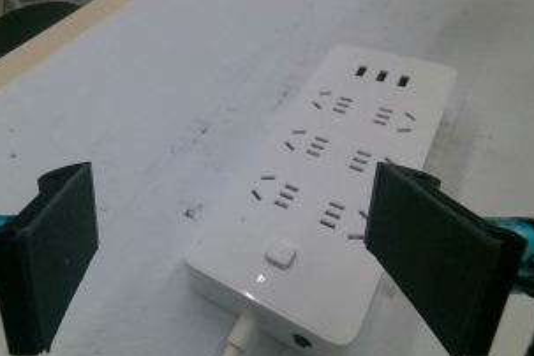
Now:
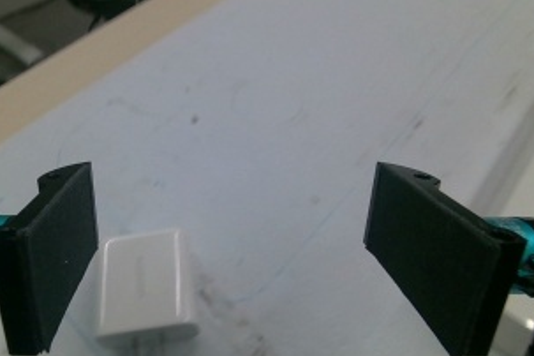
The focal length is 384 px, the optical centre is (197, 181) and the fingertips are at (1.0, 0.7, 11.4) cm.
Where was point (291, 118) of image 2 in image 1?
[97, 142]
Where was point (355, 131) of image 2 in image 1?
[149, 145]
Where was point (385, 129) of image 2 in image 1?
[173, 140]
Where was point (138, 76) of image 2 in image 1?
out of view
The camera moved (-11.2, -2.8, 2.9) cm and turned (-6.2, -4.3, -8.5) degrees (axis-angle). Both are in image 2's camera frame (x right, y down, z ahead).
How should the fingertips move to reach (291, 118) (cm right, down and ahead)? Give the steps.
In image 1: (97, 142)
Lens distortion: small
Corrected for the turn = (97, 142) rotated by (6.2, 4.3, 8.5) degrees = (135, 88)
Parallax in x = 135 - 291 = -156 px
Pixels from centre = 135 - 197 = -62 px
Depth = (focal length · move right - pixels from centre · move ahead) / parallax = (384 · (-11.2) - (-62) · 2.9) / (-156) = (-4300.8 - (-179.8)) / (-156) = -4121 / (-156) = 26.4 cm
Right of the camera = (x - centre x) · depth / focal length = (291 - 197) · 26.4 / 384 = 6.5 cm
Down from the camera = (y - centre y) · depth / focal length = (118 - 181) · 26.4 / 384 = -4.3 cm
From the fingertips = (right, down, depth) - fingertips = (6.5, -4.3, 26.4) - (1.0, 0.7, 11.4) = (5.5, -5.0, 15.0) cm
If I closed now, would that point be between the fingertips? no
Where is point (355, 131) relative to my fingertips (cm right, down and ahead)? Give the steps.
In image 1: (149, 145)
Lens distortion: small
Corrected for the turn = (149, 145) rotated by (6.2, 4.3, 8.5) degrees = (186, 98)
Parallax in x = 186 - 355 = -169 px
Pixels from centre = 186 - 197 = -11 px
Depth = (focal length · move right - pixels from centre · move ahead) / parallax = (384 · (-11.2) - (-11) · 2.9) / (-169) = (-4300.8 - (-31.9)) / (-169) = -4268.9 / (-169) = 25.3 cm
Right of the camera = (x - centre x) · depth / focal length = (355 - 197) · 25.3 / 384 = 10.4 cm
Down from the camera = (y - centre y) · depth / focal length = (131 - 181) · 25.3 / 384 = -3.3 cm
From the fingertips = (right, down, depth) - fingertips = (10.4, -3.3, 25.3) - (1.0, 0.7, 11.4) = (9.4, -4.0, 13.9) cm
If I closed now, would that point be between the fingertips? no
